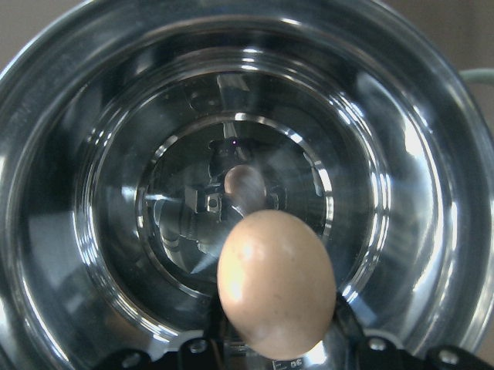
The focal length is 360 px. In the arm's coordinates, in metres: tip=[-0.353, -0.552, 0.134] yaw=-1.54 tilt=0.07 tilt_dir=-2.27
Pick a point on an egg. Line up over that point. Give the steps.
Egg: at (276, 287)
Going straight down, the gripper lands at: (276, 314)
Gap right in the picture ≈ -0.003 m
Gap up in the picture ≈ 0.026 m
Picture right, in the arm's axes = (cos(yaw), sin(yaw)) = (cos(-1.54), sin(-1.54)) = (0.031, -1.000)
Picture up, in the arm's axes = (-sin(yaw), cos(yaw)) = (1.000, 0.031)
Move = gap right × picture right + gap up × picture up = -0.003 × (0.031, -1.000) + 0.026 × (1.000, 0.031) = (0.026, 0.004) m
Goal = tip + move = (-0.353, -0.552) + (0.026, 0.004) = (-0.327, -0.548) m
Length of the move = √(0.026² + 0.004²) = 0.026 m
Lined up before the move (within 0.02 m)? 0.026 ≥ 0.02, so no
